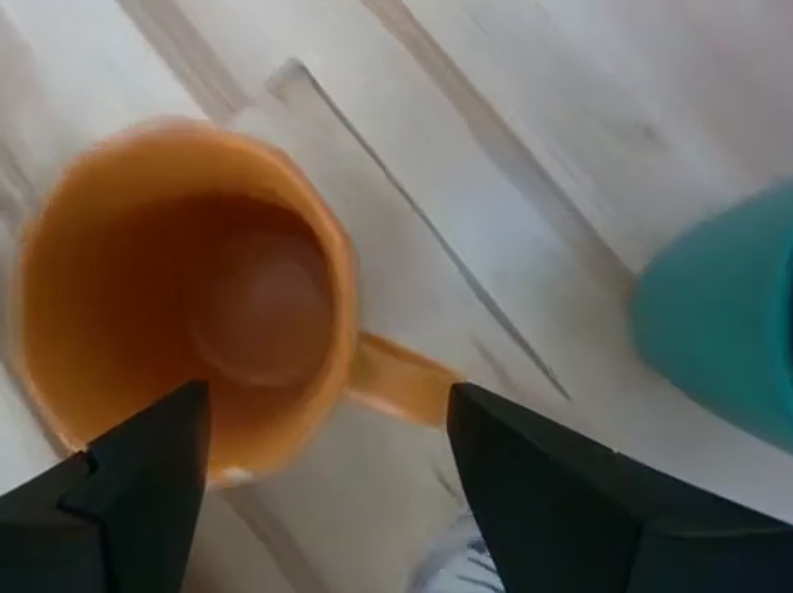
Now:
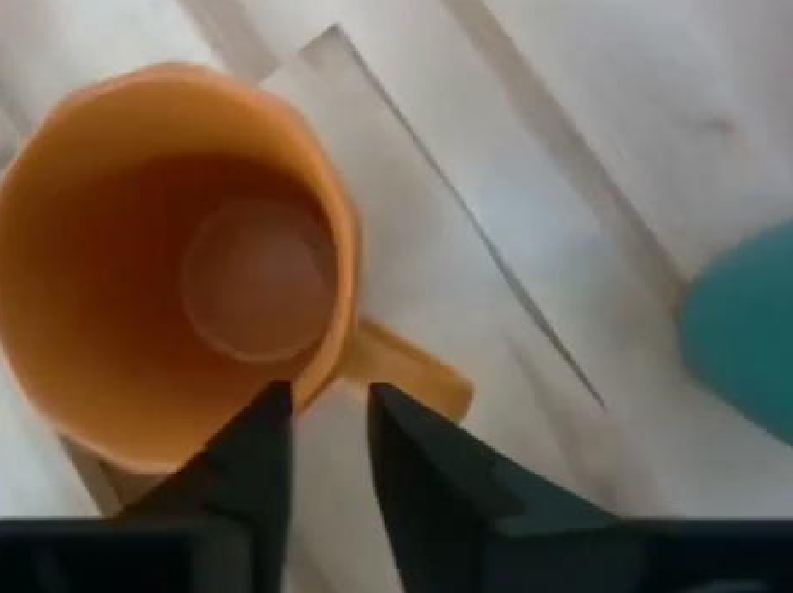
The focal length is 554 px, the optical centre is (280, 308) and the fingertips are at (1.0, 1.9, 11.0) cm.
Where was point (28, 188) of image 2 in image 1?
[50, 239]
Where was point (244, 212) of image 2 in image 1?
[243, 244]
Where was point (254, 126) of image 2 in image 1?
[251, 169]
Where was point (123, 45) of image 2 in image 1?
[102, 89]
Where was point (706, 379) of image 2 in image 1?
[656, 362]
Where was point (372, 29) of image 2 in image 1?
[332, 65]
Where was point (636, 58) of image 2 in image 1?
[571, 78]
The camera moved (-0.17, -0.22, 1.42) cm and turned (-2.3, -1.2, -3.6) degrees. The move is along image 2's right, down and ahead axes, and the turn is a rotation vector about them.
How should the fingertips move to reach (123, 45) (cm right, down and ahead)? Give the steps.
In image 1: (102, 89)
Lens distortion: small
Without the rotation = (102, 89) rotated by (2.3, 1.2, 3.6) degrees = (127, 54)
Parallax in y = 54 − 45 = 9 px, too small to triangulate
Estimated depth ≈ 22.2 cm
Right of the camera ≈ -6.4 cm
Down from the camera ≈ -10.7 cm
From the fingertips = (right, down, depth) − fingertips = (-6.4, -10.7, 22.2) − (1.0, 1.9, 11.0) = (-7.4, -12.6, 11.2) cm
Between the fingers? no
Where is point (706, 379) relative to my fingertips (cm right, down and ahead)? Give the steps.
In image 1: (656, 362)
Lens distortion: small
Without the rotation = (656, 362) rotated by (2.3, 1.2, 3.6) degrees = (668, 364)
Parallax in x = 668 − 706 = -38 px
Pixels from centre = 668 − 280 = 388 px
Depth = (focal length × move right − pixels from centre × move ahead) / parallax = (554 × (-0.17) − 388 × 1.42) / (-38) = (-94.18 − 550.96) / (-38) = -645.14 / (-38) = 17.0 cm
Right of the camera ≈ 13.3 cm
Down from the camera ≈ 2.2 cm
From the fingertips = (right, down, depth) − fingertips = (13.3, 2.2, 17.0) − (1.0, 1.9, 11.0) = (12.3, 0.3, 6.0) cm
Between the fingers? no
